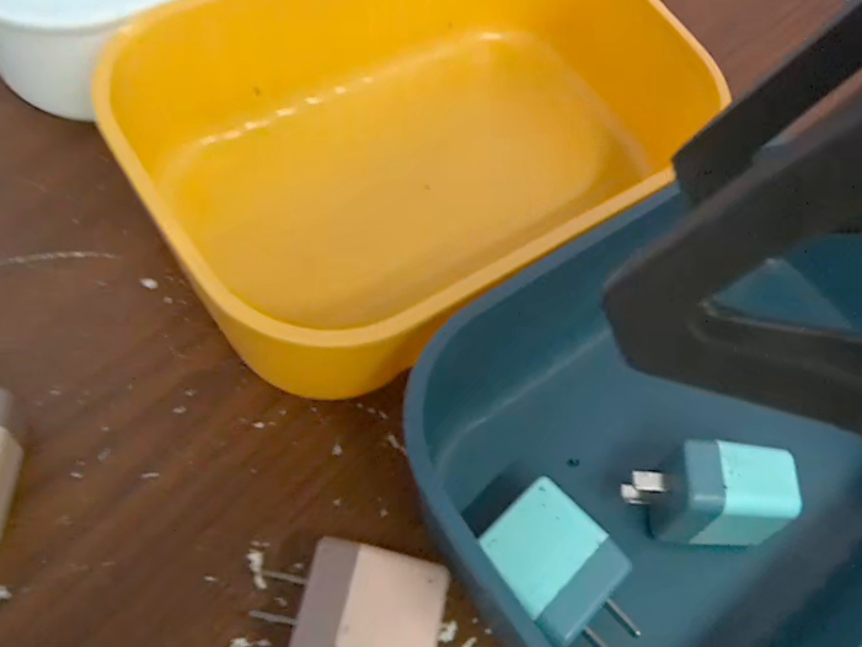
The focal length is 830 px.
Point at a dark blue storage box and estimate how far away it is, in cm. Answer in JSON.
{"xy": [767, 625], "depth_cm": 31.7}
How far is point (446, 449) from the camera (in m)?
0.32
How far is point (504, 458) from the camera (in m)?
0.33
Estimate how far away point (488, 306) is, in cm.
28.2
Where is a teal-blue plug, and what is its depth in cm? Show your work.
Pixel: (718, 497)
Edge pixels: (623, 487), (801, 498)
Size in the image = √((801 − 623)² + (498 − 487)²) = 178 px
Actual size ≈ 6.4 cm
Distance = focal length × actual size / size in the image = 830 × 6.4 / 178 = 29.8 cm
